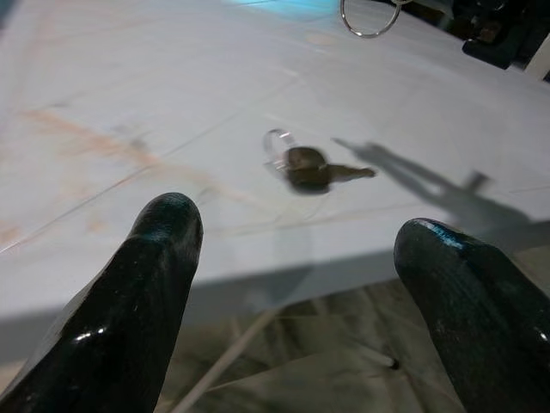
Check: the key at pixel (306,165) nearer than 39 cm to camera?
Yes
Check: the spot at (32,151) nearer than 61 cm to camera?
Yes
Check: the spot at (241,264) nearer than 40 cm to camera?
Yes
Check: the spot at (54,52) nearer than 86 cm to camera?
Yes
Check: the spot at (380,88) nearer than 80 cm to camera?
Yes
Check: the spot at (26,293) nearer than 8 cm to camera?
No
